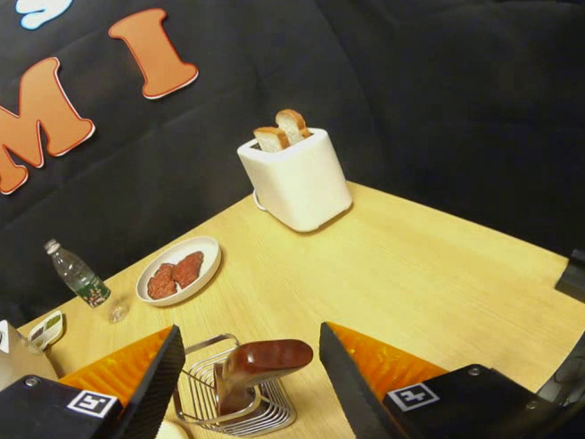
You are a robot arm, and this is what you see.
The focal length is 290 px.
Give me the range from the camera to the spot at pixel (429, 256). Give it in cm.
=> 32.4 cm
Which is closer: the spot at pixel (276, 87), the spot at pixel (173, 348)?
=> The spot at pixel (173, 348)
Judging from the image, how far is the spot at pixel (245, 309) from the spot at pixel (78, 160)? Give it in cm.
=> 60.6 cm
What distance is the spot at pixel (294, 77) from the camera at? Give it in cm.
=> 71.5 cm
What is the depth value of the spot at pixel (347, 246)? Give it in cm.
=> 40.7 cm
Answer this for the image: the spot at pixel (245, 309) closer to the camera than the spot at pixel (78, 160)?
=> Yes
